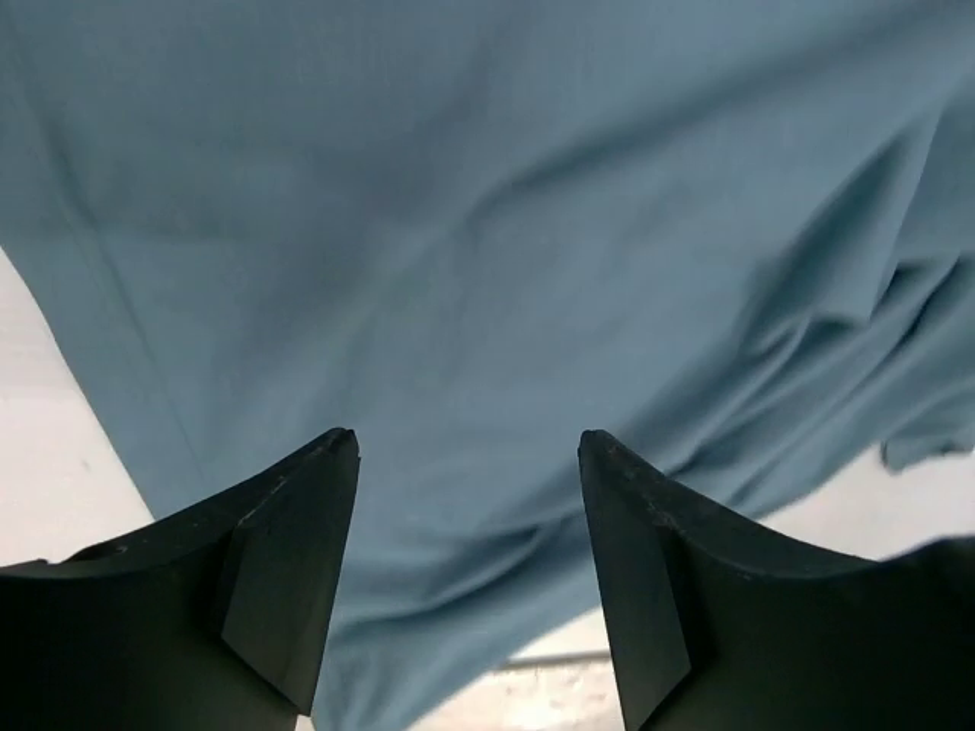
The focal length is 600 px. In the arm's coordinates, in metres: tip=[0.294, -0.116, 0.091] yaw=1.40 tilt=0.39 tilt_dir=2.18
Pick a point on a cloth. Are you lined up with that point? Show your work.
Cloth: at (465, 232)
Spot straight below the gripper: (415, 302)
Error right in the picture: about 0.019 m
Error up in the picture: about 0.024 m
Picture right, in the arm's axes = (cos(yaw), sin(yaw)) = (cos(1.40), sin(1.40)) = (0.170, 0.985)
Picture up, in the arm's axes = (-sin(yaw), cos(yaw)) = (-0.985, 0.170)
Move = error right * picture right + error up * picture up = 0.019 * (0.170, 0.985) + 0.024 * (-0.985, 0.170) = (-0.020, 0.023) m
Goal = tip + move = (0.294, -0.116) + (-0.020, 0.023) = (0.274, -0.093) m
Length of the move = sqrt((-0.020)^2 + 0.023^2) = 0.030 m
Lined up (within 0.02 m)? 0.030 >= 0.02, so no
